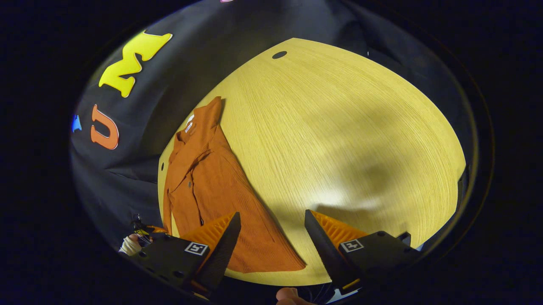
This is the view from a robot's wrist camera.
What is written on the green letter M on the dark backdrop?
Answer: The M is yellow, not green, and no writing is visible on it.
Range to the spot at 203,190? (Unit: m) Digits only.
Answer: 0.282
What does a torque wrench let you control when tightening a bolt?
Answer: How much turning force is applied.
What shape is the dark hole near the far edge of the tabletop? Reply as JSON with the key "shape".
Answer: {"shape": "oval"}
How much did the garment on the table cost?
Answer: The photo can't show that.
